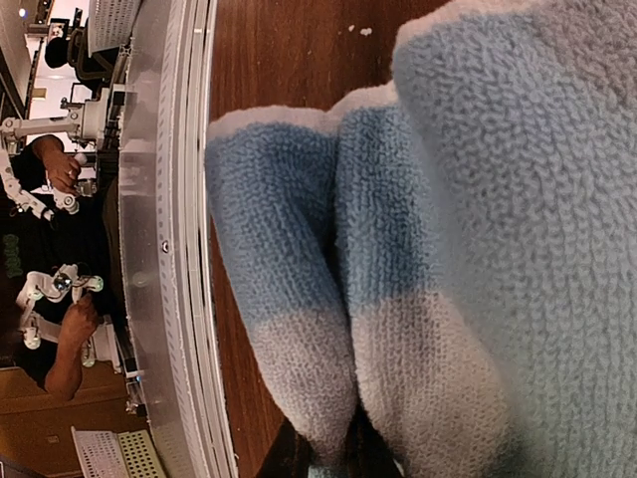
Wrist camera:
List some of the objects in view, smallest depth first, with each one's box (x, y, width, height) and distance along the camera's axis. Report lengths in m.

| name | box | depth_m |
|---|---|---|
| white perforated basket | [72, 427, 94, 51] | 0.525 |
| white perforated basket | [88, 0, 54, 56] | 0.527 |

